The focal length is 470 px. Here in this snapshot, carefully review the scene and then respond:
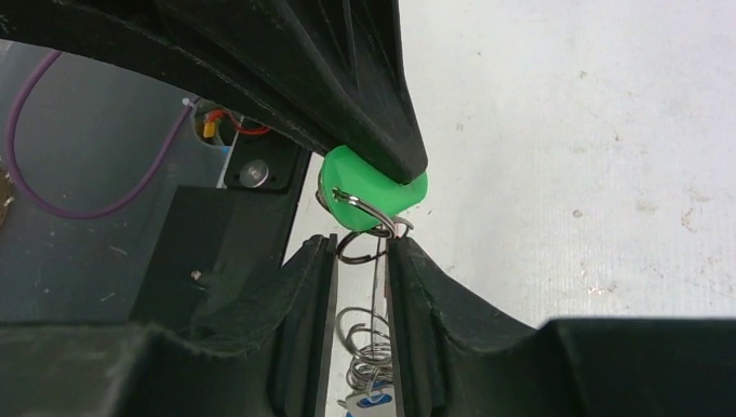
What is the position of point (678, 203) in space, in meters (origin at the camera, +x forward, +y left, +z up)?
(0.353, -0.236, 0.004)

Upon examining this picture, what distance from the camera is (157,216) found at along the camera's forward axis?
46.9 centimetres

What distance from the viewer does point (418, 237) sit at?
39.5cm

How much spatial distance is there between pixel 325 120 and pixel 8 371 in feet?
0.274

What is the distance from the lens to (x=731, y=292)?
0.322m

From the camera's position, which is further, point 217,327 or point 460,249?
point 460,249

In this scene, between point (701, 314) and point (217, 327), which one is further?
point (701, 314)

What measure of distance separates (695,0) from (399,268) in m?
0.466

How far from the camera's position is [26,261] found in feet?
1.596

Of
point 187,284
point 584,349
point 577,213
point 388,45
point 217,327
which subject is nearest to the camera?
point 584,349

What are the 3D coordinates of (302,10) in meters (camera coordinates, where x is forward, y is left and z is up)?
(0.102, 0.015, 0.044)

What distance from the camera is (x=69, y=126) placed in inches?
21.89

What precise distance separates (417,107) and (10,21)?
389 mm

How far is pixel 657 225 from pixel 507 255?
0.113 m

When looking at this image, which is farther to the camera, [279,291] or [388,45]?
[388,45]

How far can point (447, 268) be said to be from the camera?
0.378 metres

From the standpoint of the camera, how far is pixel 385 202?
12.3cm

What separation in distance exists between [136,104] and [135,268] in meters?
0.207

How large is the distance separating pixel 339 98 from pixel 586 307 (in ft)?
1.000

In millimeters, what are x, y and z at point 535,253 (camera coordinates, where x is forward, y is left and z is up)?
(366, -130, -35)

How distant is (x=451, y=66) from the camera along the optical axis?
1.501 feet

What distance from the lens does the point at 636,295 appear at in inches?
13.22

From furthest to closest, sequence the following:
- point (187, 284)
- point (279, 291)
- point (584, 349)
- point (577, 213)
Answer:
point (187, 284), point (577, 213), point (279, 291), point (584, 349)
